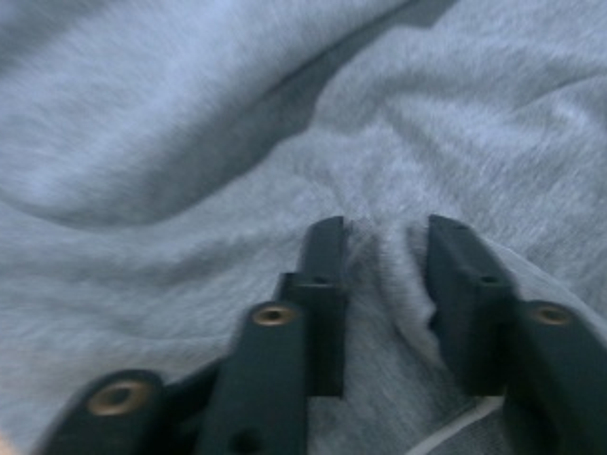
At what distance from the camera does the surface at x=234, y=57 appear in cm? A rough figure will do. Just the number.
10
Of the surface at x=566, y=311 and the surface at x=545, y=69, which one is farther from the camera?
surface at x=545, y=69
Would you say the surface at x=202, y=76 sits under 3.9 centimeters away from the camera?
No.
